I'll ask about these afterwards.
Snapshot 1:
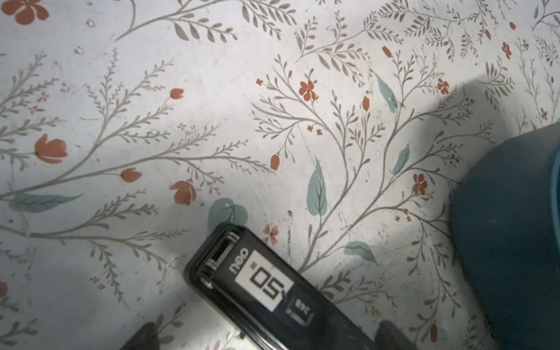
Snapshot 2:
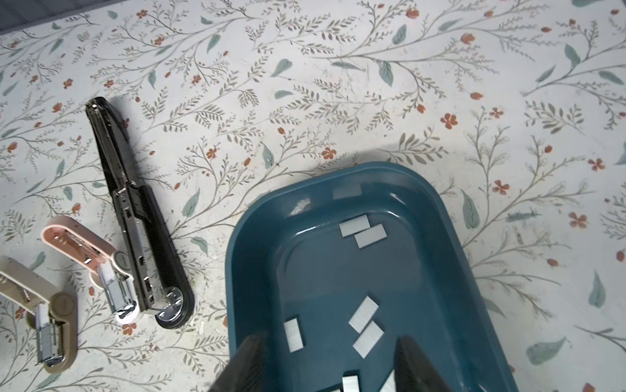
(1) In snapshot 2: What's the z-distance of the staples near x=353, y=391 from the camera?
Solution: 220 millimeters
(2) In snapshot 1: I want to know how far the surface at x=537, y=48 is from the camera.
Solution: 342 millimeters
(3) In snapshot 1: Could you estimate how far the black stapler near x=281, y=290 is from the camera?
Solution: 116 millimeters
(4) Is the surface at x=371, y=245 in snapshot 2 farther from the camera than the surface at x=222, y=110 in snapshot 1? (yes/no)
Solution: Yes
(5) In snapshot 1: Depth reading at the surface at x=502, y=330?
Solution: 206 millimeters
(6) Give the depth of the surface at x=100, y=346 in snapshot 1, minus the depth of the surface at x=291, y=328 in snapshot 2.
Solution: -137 millimeters
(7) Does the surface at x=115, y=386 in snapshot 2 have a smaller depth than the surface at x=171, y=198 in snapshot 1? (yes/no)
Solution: No
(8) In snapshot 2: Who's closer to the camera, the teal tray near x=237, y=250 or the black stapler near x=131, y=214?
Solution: The teal tray
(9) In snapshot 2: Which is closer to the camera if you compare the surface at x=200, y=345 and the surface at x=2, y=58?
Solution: The surface at x=200, y=345
